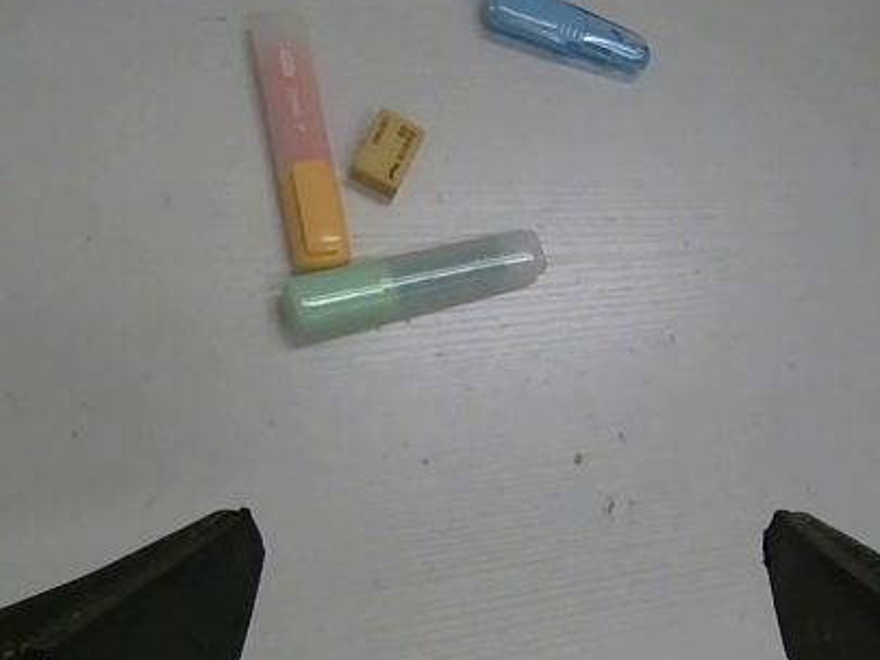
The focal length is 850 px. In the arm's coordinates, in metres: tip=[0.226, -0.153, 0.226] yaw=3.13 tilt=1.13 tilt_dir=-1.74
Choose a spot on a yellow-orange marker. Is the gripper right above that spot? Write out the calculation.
Yellow-orange marker: at (309, 194)
Where the gripper would land: (369, 580)
Offset right in the image ≈ -0.034 m
Offset up in the image ≈ 0.158 m
Image right, in the arm's axes = (cos(yaw), sin(yaw)) = (cos(3.13), sin(3.13)) = (-1.000, 0.012)
Image up, in the arm's axes = (-sin(yaw), cos(yaw)) = (-0.012, -1.000)
Move = offset right × image right + offset up × image up = -0.034 × (-1.000, 0.012) + 0.158 × (-0.012, -1.000) = (0.032, -0.158) m
New position = tip + move = (0.226, -0.153) + (0.032, -0.158) = (0.258, -0.311) m
Length of the move = √(0.032² + (-0.158)²) = 0.161 m
Lined up (within 0.02 m)? 0.161 ≥ 0.02, so no
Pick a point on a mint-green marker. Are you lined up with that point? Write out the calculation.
Mint-green marker: at (368, 294)
Where the gripper would land: (369, 580)
Offset right in the image ≈ -0.007 m
Offset up in the image ≈ 0.117 m
Image right, in the arm's axes = (cos(yaw), sin(yaw)) = (cos(3.13), sin(3.13)) = (-1.000, 0.012)
Image up, in the arm's axes = (-sin(yaw), cos(yaw)) = (-0.012, -1.000)
Move = offset right × image right + offset up × image up = -0.007 × (-1.000, 0.012) + 0.117 × (-0.012, -1.000) = (0.006, -0.117) m
New position = tip + move = (0.226, -0.153) + (0.006, -0.117) = (0.232, -0.270) m
Length of the move = √(0.006² + (-0.117)²) = 0.117 m
Lined up (within 0.02 m)? 0.117 ≥ 0.02, so no
